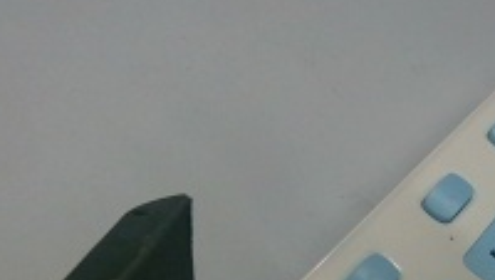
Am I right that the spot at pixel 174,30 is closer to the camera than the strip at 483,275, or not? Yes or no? no
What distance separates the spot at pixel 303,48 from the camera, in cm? It's roughly 25.5 centimetres from the lens.
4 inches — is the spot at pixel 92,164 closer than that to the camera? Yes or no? no
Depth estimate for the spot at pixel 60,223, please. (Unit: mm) 197 millimetres.
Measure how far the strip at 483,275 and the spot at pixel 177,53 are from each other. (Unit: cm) I'd say 16.3 centimetres.
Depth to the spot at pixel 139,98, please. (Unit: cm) Depth: 23.5 centimetres.
